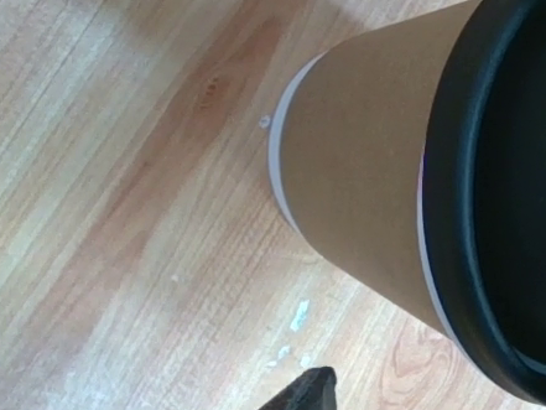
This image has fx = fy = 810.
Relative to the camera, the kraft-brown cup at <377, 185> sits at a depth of 0.152 m.
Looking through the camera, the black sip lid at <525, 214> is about 0.123 m away.
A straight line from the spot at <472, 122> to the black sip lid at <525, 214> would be 0.017 m long.
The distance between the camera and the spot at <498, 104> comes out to 0.128 m.
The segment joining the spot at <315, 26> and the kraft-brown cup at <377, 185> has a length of 0.082 m.
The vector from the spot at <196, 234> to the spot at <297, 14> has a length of 0.063 m.
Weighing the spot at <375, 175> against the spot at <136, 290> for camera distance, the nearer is the spot at <375, 175>.
